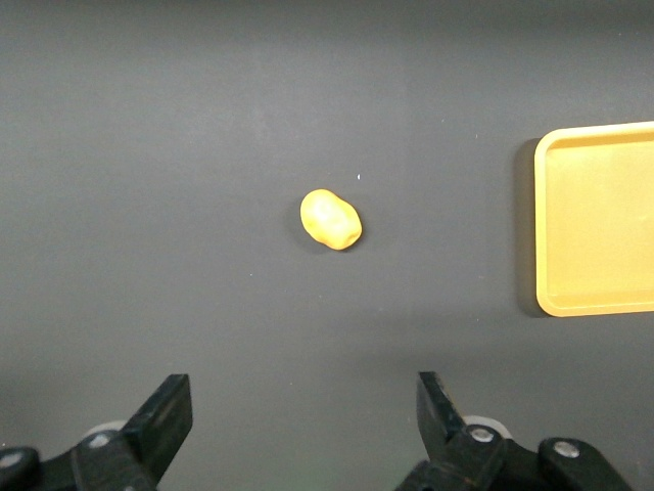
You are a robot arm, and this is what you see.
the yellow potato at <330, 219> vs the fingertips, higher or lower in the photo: higher
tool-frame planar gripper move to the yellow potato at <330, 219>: right: 0.4 in; up: 2.8 in
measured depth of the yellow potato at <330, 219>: 21.1 in
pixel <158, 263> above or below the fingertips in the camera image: above
